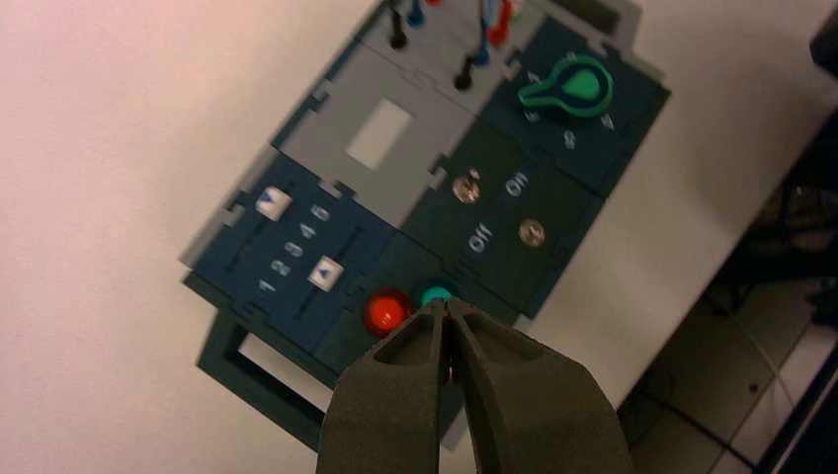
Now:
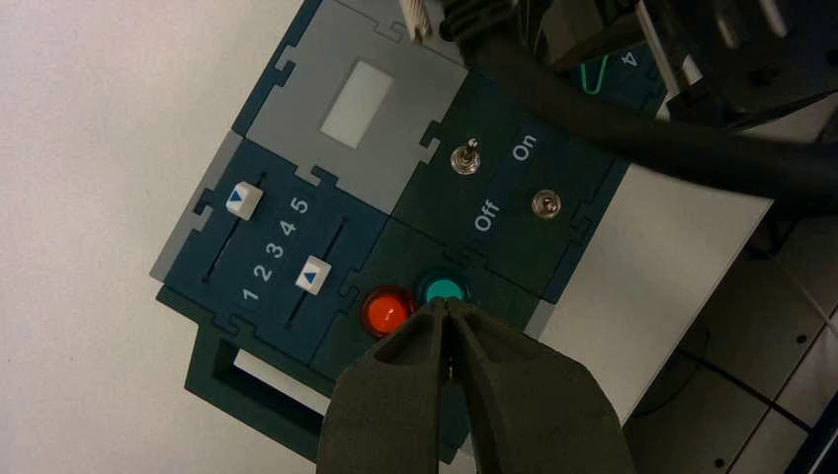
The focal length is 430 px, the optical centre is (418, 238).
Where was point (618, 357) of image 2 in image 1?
hidden
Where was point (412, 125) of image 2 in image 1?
[423, 155]
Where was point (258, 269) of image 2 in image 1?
[276, 263]
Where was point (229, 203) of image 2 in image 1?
[260, 204]
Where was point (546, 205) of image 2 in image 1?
[531, 232]
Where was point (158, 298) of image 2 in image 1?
[184, 282]
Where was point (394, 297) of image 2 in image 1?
[395, 300]
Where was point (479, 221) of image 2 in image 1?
[473, 241]
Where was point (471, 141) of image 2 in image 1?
[474, 173]
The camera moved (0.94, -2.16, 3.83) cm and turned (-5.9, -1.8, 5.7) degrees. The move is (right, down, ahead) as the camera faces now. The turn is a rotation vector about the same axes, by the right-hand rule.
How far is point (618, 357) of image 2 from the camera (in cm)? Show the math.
Match in image 1: hidden, so can't triangulate
Depth ≈ 33.1 cm
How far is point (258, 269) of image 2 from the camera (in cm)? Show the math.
Match in image 1: (276, 263)
Lens distortion: small
Corrected for the turn = (276, 263) rotated by (5.9, 1.8, -5.7) degrees = (292, 232)
Parallax in y = 232 − 269 = -37 px
Pixels from centre = 232 − 238 = -6 px
Depth = (focal length × move down − pixels from centre × move ahead) / parallax = (430 × (-2.16) − (-6) × 3.83) / (-37) = (-928.8 − (-22.98)) / (-37) = -905.82 / (-37) = 24.5 cm
